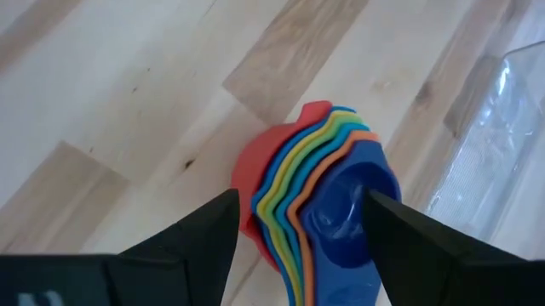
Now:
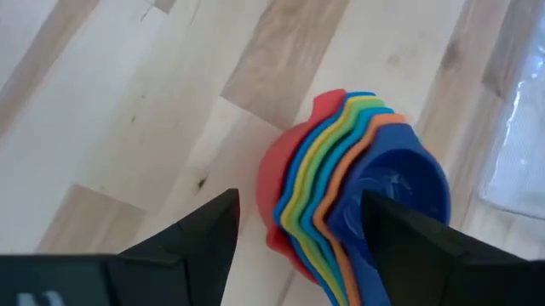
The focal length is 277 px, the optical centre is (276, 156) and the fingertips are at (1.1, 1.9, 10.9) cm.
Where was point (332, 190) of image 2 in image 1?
[307, 189]
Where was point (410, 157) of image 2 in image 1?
[376, 172]
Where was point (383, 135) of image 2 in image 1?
[358, 149]
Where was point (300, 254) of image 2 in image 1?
[268, 241]
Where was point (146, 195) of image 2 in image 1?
[132, 166]
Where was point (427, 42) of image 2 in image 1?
[407, 77]
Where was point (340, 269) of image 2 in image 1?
[302, 259]
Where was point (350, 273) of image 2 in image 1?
[310, 264]
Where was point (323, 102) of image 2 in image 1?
[310, 109]
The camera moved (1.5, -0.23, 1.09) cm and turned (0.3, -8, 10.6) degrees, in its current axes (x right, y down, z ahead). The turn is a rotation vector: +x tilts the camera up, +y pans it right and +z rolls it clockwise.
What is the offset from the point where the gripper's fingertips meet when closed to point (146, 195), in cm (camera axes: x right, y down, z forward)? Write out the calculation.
Same point in image 1: (132, 166)
Lens distortion: small
Without the rotation = (132, 166) rotated by (-0.3, 8, -10.6) degrees = (182, 188)
Disparity in x = 182 - 146 = 36 px
Pixels from centre = 182 - 276 = -94 px
Depth = (focal length * move right - pixels from centre * move ahead) / disparity = (277 * 1.5 - (-94) * 1.09) / 36 = (415.5 - (-102.46)) / 36 = 517.96 / 36 = 14.4 cm
Right of the camera = (x - centre x) * depth / focal length = (146 - 276) * 14.4 / 277 = -6.8 cm
Down from the camera = (y - centre y) * depth / focal length = (195 - 156) * 14.4 / 277 = 2.0 cm
From the fingertips = (right, down, depth) - fingertips = (-6.8, 2.0, 14.4) - (1.1, 1.9, 10.9) = (-7.9, 0.1, 3.5) cm
Between the fingers? no
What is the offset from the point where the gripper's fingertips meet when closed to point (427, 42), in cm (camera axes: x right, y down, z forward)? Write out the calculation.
Same point in image 1: (407, 77)
Lens distortion: small
Without the rotation = (407, 77) rotated by (-0.3, 8, -10.6) degrees = (439, 44)
Disparity in x = 439 - 427 = 12 px
Pixels from centre = 439 - 276 = 163 px
Depth = (focal length * move right - pixels from centre * move ahead) / disparity = (277 * 1.5 - 163 * 1.09) / 12 = (415.5 - 177.67) / 12 = 237.83 / 12 = 19.8 cm
Right of the camera: about 10.8 cm
Down from the camera: about -8.3 cm
From the fingertips = (right, down, depth) - fingertips = (10.8, -8.3, 19.8) - (1.1, 1.9, 10.9) = (9.7, -10.2, 8.9) cm
Between the fingers? no
